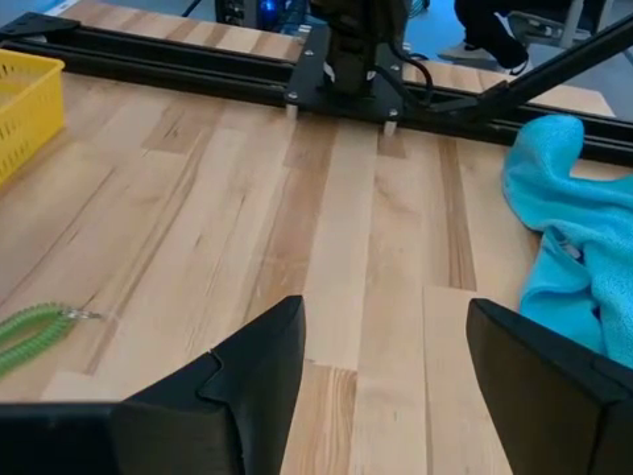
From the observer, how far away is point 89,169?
38.6cm

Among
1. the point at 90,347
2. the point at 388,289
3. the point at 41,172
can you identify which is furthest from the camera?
the point at 41,172

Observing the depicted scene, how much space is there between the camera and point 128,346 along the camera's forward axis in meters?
0.274

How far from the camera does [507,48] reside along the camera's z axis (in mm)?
2025

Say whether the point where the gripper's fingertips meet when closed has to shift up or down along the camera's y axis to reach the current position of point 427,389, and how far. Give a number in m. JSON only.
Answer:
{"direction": "down", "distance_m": 0.077}

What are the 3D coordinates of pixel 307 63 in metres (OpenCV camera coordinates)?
(-0.009, -0.203, 0.502)

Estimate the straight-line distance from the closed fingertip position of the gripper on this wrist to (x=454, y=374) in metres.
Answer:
0.194

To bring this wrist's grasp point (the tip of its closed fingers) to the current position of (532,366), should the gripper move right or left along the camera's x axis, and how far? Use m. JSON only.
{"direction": "right", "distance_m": 0.019}

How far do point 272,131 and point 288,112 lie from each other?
3.2cm

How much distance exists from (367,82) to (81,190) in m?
0.293

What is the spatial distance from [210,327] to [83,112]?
0.289 m

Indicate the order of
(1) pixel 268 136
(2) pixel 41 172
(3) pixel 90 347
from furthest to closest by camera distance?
(1) pixel 268 136 → (2) pixel 41 172 → (3) pixel 90 347

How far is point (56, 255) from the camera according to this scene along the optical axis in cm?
31.9

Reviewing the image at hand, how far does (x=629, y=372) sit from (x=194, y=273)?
11.32 inches

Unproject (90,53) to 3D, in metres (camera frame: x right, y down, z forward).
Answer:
(-0.249, -0.204, 0.495)

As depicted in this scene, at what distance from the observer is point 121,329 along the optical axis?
28.2 centimetres

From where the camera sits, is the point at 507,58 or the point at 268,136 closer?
the point at 268,136

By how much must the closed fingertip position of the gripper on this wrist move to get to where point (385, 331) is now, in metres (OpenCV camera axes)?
(0.029, 0.045, 0.185)

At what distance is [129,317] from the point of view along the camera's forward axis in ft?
0.947

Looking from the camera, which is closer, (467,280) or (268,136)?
(467,280)

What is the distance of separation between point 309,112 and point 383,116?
8.4 cm

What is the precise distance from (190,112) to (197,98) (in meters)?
0.029

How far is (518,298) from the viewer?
31.9 centimetres

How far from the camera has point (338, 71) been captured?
44.5 centimetres

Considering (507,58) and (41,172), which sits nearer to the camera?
(41,172)

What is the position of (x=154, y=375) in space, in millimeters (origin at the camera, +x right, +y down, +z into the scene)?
(-96, 82, 262)

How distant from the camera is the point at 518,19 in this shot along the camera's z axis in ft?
6.416
